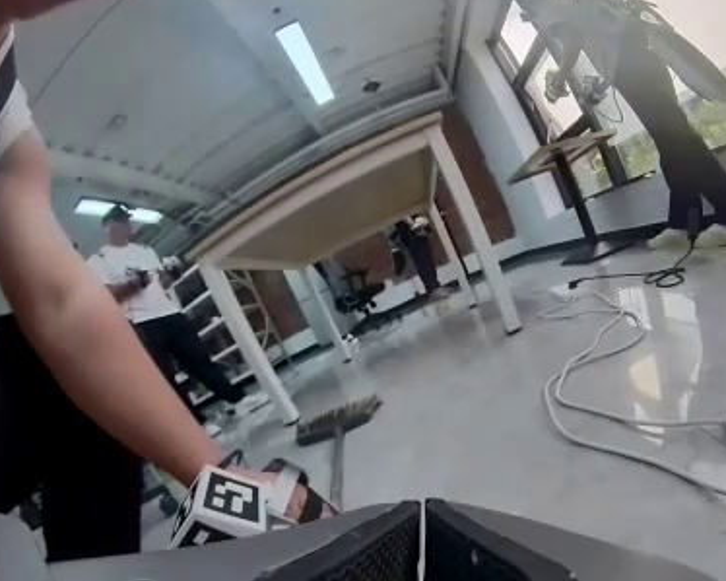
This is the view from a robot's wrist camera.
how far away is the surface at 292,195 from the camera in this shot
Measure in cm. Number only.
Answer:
90.8
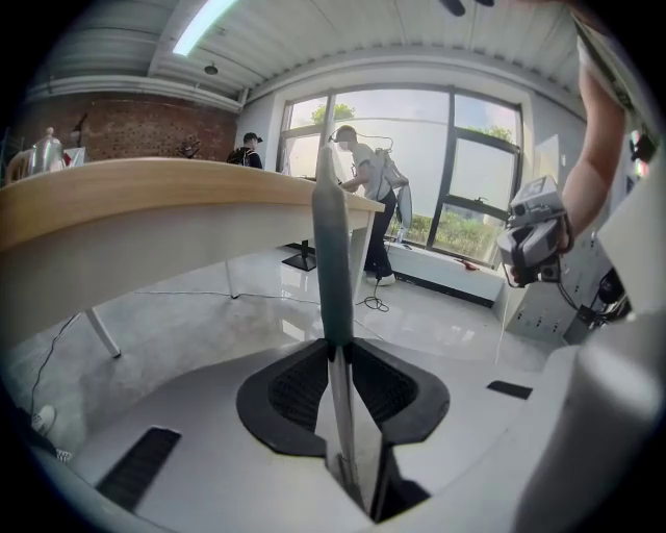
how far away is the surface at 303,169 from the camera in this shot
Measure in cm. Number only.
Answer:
212.8
